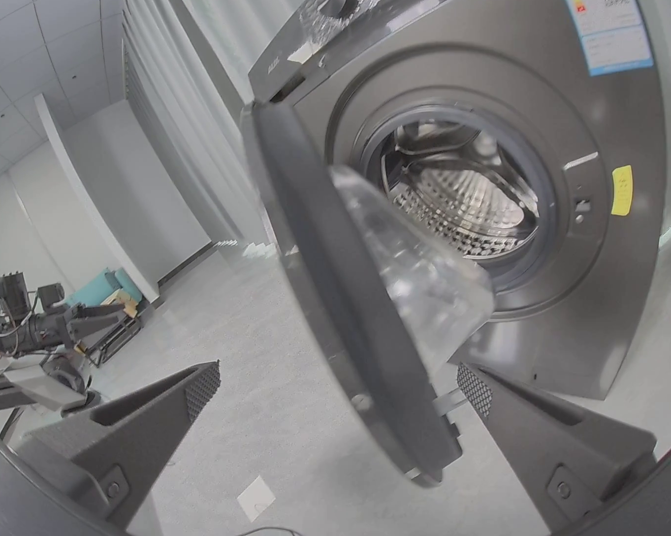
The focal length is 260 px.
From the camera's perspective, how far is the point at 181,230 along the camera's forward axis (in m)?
3.17

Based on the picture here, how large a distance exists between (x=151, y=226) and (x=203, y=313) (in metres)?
2.06

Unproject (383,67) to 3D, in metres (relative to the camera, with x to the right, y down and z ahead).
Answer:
(0.061, -0.250, 0.260)

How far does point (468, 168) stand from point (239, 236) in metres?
2.41

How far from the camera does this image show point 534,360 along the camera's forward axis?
1.337 ft

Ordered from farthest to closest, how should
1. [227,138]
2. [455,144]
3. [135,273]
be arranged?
[135,273], [227,138], [455,144]

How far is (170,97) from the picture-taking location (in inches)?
58.23

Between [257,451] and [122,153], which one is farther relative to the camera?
[122,153]

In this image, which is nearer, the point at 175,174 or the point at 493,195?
the point at 493,195

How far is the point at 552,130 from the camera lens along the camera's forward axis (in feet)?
0.63

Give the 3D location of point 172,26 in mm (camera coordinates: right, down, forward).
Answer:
(-974, -1385, 934)

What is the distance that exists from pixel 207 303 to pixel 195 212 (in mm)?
1879

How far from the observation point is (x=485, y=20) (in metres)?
0.15

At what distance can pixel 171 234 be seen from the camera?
3.09 metres

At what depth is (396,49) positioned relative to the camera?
0.23 metres

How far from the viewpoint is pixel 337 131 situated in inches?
15.33

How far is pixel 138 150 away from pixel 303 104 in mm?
3637

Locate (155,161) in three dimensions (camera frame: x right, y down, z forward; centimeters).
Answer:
(-242.6, -137.2, 281.2)

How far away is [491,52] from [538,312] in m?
0.37

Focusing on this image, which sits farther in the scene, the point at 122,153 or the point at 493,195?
the point at 122,153

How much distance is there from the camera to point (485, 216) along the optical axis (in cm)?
57.5

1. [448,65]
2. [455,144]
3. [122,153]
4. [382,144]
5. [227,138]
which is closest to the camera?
[448,65]

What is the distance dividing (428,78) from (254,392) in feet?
3.41
